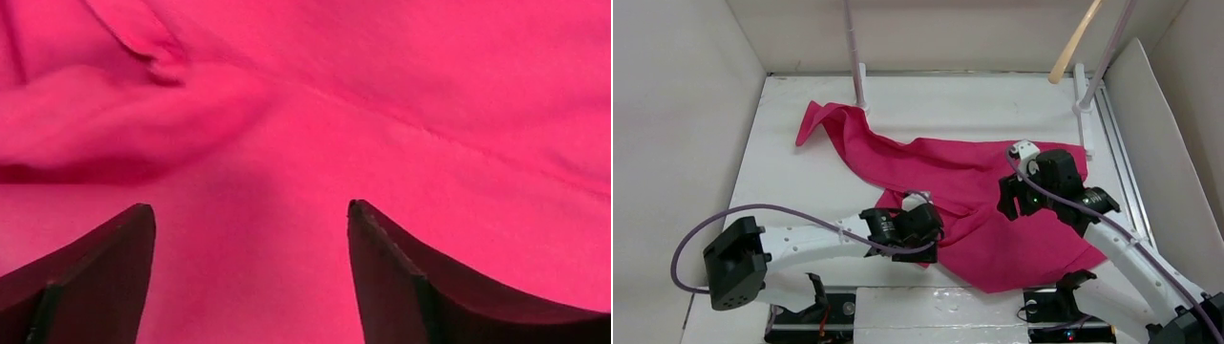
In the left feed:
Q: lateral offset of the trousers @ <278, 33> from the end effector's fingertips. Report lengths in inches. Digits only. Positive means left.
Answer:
-0.4
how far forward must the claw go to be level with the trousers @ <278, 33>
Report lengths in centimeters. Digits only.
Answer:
11.1
